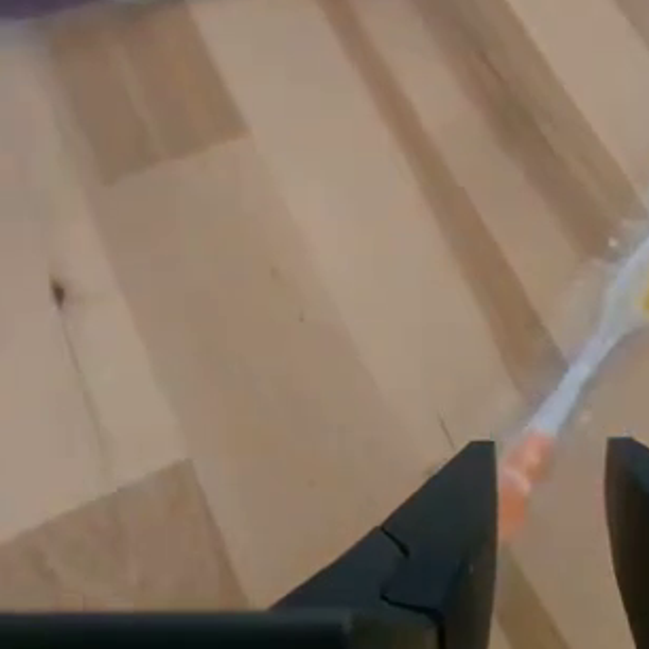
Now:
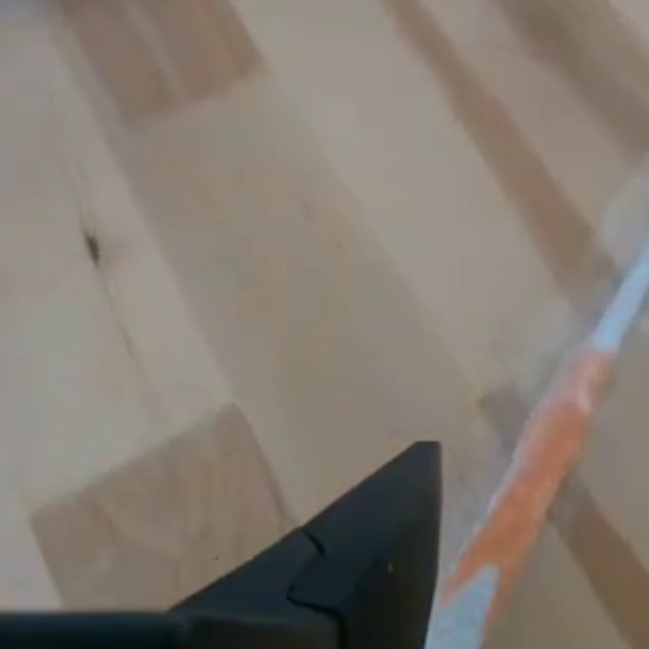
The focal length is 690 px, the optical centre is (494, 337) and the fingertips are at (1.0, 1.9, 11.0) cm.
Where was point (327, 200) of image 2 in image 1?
[295, 269]
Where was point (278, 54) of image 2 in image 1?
[260, 120]
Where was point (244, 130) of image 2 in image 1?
[220, 191]
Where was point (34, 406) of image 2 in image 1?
out of view
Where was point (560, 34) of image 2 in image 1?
[527, 130]
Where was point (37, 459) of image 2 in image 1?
out of view
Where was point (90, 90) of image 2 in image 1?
[69, 136]
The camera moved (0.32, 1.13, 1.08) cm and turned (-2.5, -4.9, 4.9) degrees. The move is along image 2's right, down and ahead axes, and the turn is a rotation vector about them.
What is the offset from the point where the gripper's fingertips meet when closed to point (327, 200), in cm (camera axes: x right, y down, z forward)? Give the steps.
In image 1: (295, 269)
Lens distortion: small
With the camera's turn undone = (295, 269) rotated by (2.5, 4.9, -4.9) degrees = (350, 255)
Parallax in y = 255 - 200 = 55 px
Pixels from centre = 255 - 337 = -82 px
Depth = (focal length · move down - pixels from centre · move ahead) / parallax = (690 · 1.13 - (-82) · 1.08) / 55 = (779.7 - (-88.56)) / 55 = 868.26 / 55 = 15.8 cm
Right of the camera = (x - centre x) · depth / focal length = (327 - 494) · 15.8 / 690 = -3.8 cm
Down from the camera = (y - centre y) · depth / focal length = (200 - 337) · 15.8 / 690 = -3.1 cm
From the fingertips = (right, down, depth) - fingertips = (-3.8, -3.1, 15.8) - (1.0, 1.9, 11.0) = (-4.8, -5.0, 4.8) cm
Would the fingertips close on that exact spot? no
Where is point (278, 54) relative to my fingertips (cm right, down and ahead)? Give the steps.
In image 1: (260, 120)
Lens distortion: small
With the camera's turn undone = (260, 120) rotated by (2.5, 4.9, -4.9) degrees = (303, 111)
Parallax in y = 111 - 54 = 57 px
Pixels from centre = 111 - 337 = -226 px
Depth = (focal length · move down - pixels from centre · move ahead) / parallax = (690 · 1.13 - (-226) · 1.08) / 57 = (779.7 - (-244.08)) / 57 = 1023.78 / 57 = 18.0 cm
Right of the camera = (x - centre x) · depth / focal length = (278 - 494) · 18.0 / 690 = -5.6 cm
Down from the camera = (y - centre y) · depth / focal length = (54 - 337) · 18.0 / 690 = -7.4 cm
From the fingertips = (right, down, depth) - fingertips = (-5.6, -7.4, 18.0) - (1.0, 1.9, 11.0) = (-6.6, -9.3, 7.0) cm
Would the fingertips close on that exact spot? no
